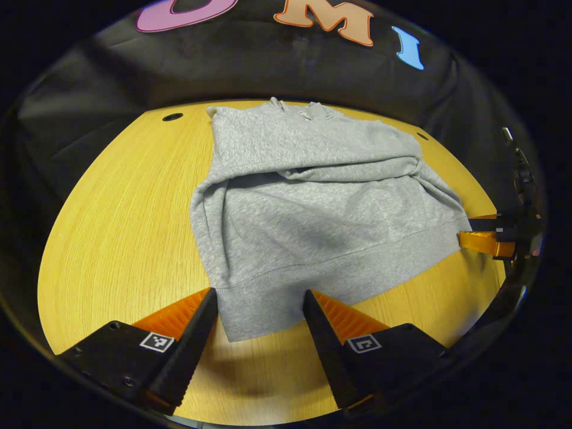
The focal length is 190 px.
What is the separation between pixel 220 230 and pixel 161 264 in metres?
0.065

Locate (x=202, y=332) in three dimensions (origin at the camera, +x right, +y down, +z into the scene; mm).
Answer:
(-46, 78, 84)

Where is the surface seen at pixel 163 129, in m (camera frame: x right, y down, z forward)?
(-0.244, -0.205, 0.298)

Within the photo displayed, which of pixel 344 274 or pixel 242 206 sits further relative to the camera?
pixel 242 206

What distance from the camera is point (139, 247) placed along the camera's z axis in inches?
5.48

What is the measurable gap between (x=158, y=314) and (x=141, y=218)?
13.2cm

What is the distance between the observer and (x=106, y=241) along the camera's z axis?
0.437 ft

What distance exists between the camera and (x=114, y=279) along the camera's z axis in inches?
4.41

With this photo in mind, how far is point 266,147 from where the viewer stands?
0.712 ft

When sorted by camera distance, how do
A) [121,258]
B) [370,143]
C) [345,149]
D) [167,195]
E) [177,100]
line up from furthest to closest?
[177,100] → [370,143] → [345,149] → [167,195] → [121,258]

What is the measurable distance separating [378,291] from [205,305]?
0.142 m

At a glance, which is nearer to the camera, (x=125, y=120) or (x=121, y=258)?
(x=121, y=258)

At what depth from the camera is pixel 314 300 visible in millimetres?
119

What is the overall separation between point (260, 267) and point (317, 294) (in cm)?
5.0

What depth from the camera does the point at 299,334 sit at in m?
0.117

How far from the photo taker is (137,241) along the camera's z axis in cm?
14.3

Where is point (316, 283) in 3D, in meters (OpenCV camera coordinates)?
(0.026, 0.062, 0.142)

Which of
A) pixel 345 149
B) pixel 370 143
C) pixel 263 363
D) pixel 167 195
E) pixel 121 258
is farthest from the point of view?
pixel 370 143

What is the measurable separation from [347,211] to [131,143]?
15.66 inches

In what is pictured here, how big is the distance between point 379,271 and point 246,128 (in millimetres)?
259

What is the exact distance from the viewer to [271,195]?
7.56 inches

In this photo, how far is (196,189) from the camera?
0.566ft
